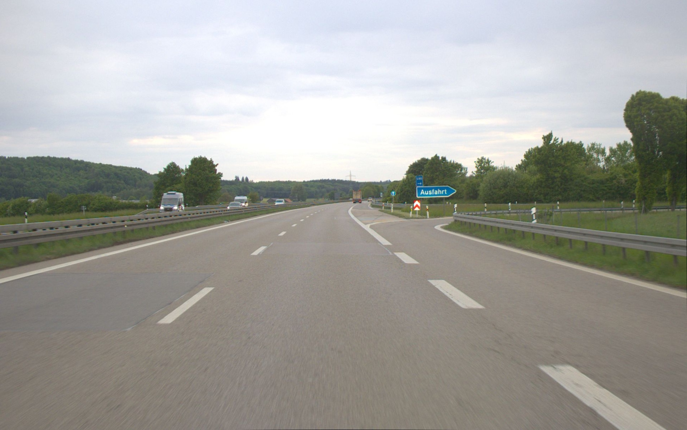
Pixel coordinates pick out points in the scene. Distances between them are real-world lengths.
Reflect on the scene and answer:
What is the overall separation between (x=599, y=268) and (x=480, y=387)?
1753 cm

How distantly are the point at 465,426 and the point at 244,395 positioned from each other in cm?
198

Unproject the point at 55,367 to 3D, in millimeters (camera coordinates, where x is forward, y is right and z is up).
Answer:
(10972, -2560, -1395)

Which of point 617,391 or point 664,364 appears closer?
point 617,391

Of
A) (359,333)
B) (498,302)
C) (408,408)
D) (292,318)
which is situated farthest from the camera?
(498,302)

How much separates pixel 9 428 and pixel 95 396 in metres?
1.36

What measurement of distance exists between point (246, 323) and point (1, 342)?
3194mm

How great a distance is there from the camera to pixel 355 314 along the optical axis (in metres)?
16.4

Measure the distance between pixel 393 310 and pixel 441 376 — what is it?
251 inches

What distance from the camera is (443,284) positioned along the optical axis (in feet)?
71.5

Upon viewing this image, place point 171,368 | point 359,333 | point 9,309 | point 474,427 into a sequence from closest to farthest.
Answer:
point 474,427 → point 171,368 → point 359,333 → point 9,309

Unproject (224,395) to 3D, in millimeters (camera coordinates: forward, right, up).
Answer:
(9538, -906, -1428)

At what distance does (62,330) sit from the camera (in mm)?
14116

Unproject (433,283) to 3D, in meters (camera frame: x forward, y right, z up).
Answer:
(22.22, 1.66, -1.31)

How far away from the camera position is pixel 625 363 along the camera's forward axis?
37.4 feet

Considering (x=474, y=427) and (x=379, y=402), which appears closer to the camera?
(x=474, y=427)

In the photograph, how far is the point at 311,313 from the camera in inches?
645

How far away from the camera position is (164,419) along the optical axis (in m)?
8.46

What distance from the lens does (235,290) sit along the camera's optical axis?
20207mm

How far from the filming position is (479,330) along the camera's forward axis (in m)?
14.3

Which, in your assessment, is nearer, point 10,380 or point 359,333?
point 10,380

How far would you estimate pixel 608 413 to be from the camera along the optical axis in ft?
28.9

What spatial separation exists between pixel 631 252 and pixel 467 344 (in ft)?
55.3
